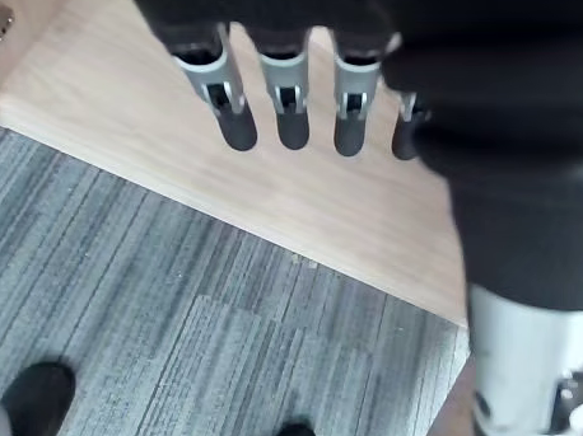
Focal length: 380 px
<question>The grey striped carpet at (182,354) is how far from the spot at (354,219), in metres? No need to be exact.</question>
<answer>I'd say 0.33 m.</answer>
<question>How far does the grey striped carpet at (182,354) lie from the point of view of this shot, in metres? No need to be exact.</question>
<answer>The grey striped carpet at (182,354) sits about 0.55 m away.</answer>
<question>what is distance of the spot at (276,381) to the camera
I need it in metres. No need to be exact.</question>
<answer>Close to 0.58 m.</answer>
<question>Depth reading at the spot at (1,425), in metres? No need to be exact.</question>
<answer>Maybe 0.34 m.</answer>
